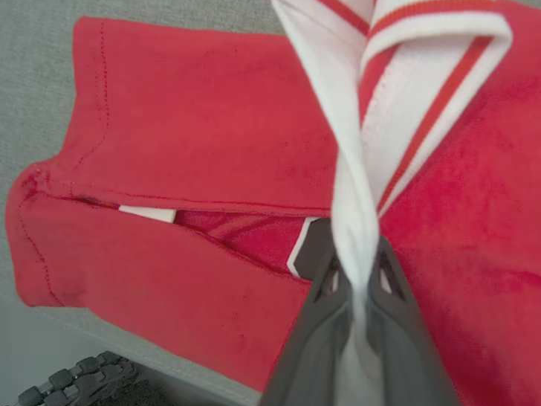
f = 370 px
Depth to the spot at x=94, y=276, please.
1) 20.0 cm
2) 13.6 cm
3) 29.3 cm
1) 20.0 cm
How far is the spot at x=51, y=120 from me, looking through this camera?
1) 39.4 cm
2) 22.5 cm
2) 22.5 cm
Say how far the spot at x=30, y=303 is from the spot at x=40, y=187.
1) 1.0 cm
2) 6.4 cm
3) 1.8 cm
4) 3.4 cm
2) 6.4 cm
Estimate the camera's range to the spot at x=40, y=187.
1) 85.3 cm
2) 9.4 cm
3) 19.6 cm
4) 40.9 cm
3) 19.6 cm
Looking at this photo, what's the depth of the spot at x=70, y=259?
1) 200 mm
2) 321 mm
1) 200 mm
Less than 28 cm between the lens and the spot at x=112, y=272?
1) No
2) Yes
2) Yes
